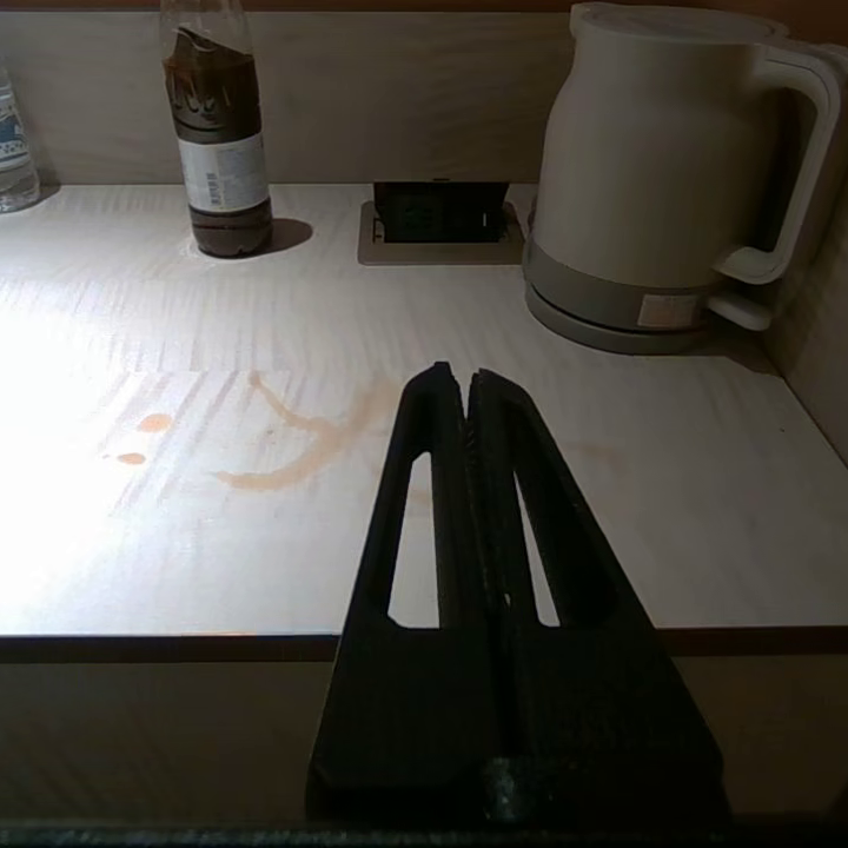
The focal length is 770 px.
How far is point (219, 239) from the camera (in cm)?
59.5
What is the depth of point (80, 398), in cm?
45.9
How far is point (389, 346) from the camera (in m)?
0.507
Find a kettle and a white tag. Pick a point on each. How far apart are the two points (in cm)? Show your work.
Kettle: pixel (640, 257), depth ≈ 45.9 cm
White tag: pixel (222, 166), depth ≈ 56.0 cm
Gap across the image ≈ 28.9 cm
Depth gap = 56.0 - 45.9 = 10.1 cm
Straight-line distance = √(gap across the image² + depth gap²) = √(28.9² + 10.1²) = 30.6 cm
